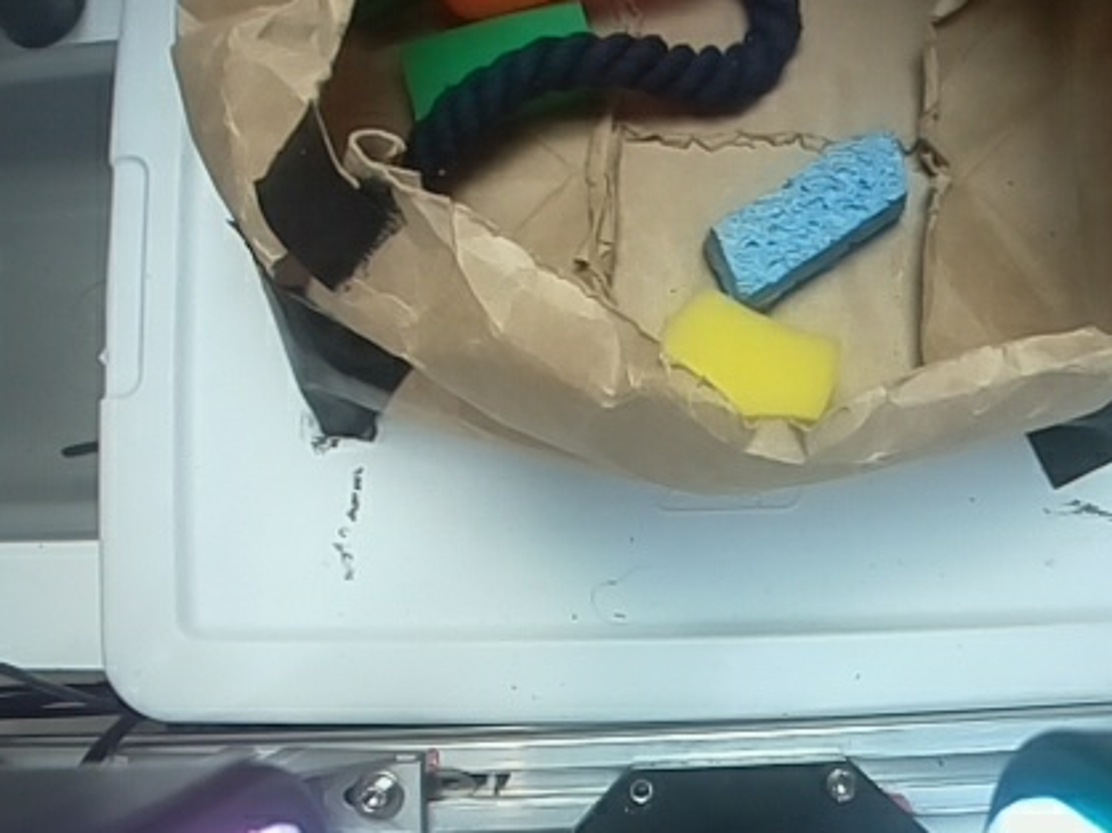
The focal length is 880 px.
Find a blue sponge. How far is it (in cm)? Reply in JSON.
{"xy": [844, 200], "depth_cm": 27.3}
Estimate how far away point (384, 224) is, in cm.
16.8
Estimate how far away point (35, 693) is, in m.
0.291
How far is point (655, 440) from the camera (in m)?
0.174
